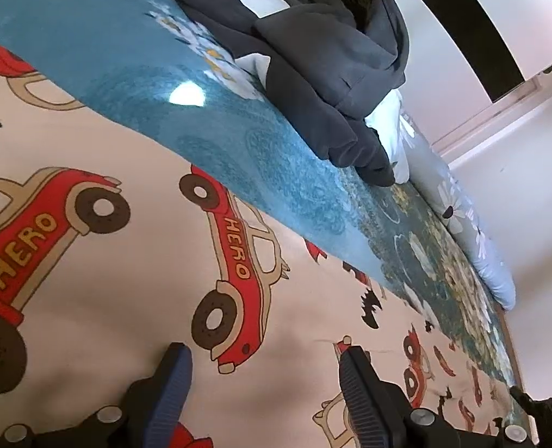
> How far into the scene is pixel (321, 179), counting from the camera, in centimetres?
approx. 32.5 cm
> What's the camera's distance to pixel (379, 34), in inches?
approx. 15.8 in
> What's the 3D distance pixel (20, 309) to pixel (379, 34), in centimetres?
approx. 49.1 cm
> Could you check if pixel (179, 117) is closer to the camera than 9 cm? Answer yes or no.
no
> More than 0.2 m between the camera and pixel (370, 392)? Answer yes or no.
no
